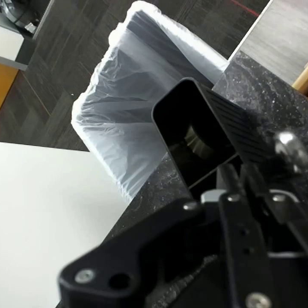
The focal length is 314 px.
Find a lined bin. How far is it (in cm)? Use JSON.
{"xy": [113, 100], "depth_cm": 85.4}
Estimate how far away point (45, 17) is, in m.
2.339
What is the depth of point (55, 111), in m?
2.168
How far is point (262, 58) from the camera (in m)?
1.322
